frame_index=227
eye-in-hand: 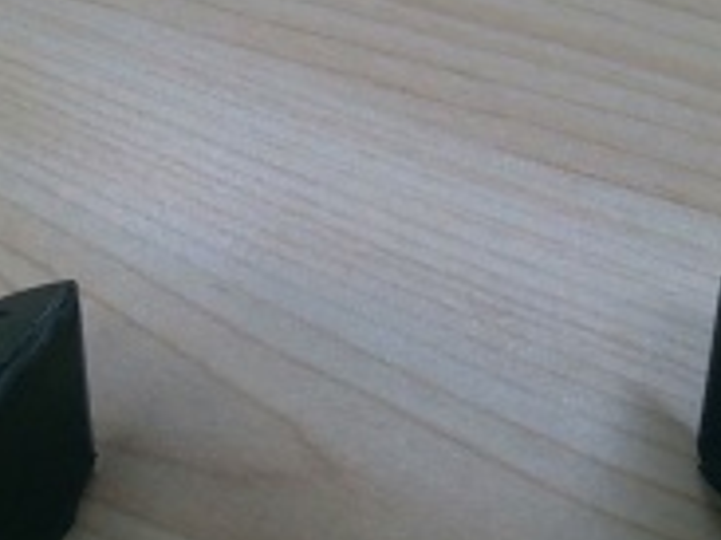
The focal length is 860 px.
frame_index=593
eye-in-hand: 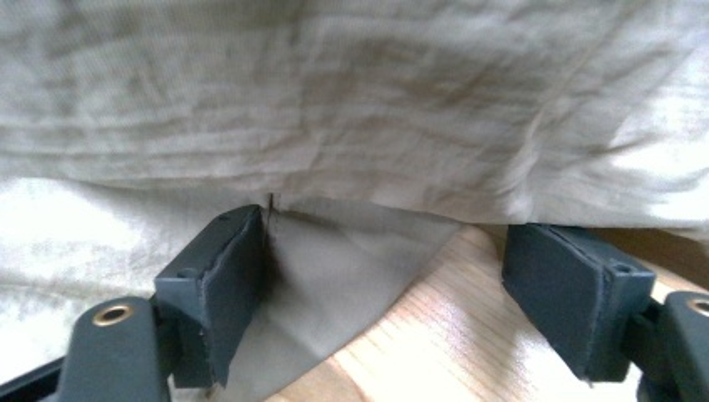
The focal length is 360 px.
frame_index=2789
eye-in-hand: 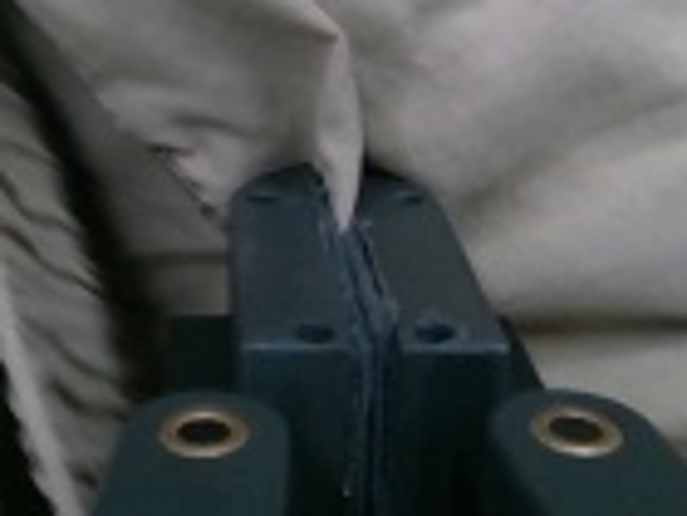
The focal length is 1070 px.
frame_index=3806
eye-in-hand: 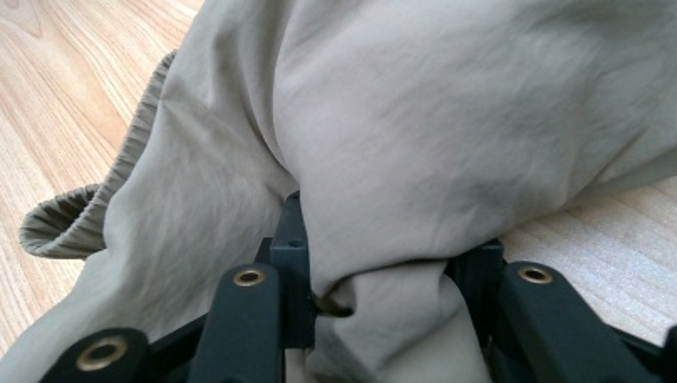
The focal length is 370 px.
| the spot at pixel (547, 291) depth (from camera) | 64mm. |
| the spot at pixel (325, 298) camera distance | 75mm. |
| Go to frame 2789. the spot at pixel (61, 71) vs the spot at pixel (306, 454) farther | The spot at pixel (61, 71). |
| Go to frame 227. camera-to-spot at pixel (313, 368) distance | 122mm. |
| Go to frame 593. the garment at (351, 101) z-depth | 61mm. |
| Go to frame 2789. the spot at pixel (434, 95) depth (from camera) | 119mm. |
